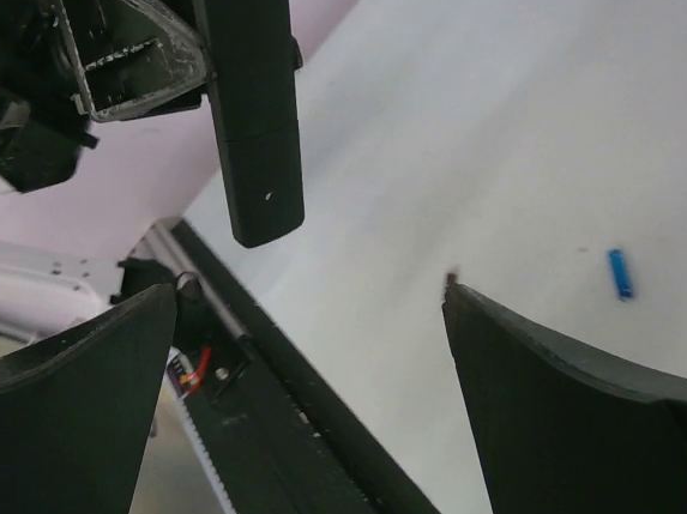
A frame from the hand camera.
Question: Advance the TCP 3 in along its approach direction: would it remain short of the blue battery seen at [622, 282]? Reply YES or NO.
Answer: YES

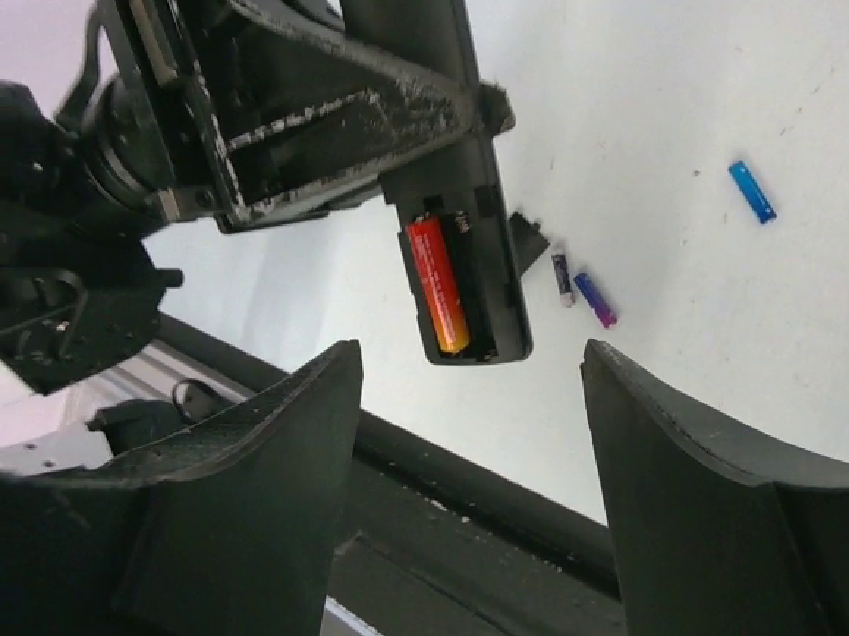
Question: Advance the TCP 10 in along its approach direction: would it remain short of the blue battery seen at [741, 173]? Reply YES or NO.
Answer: NO

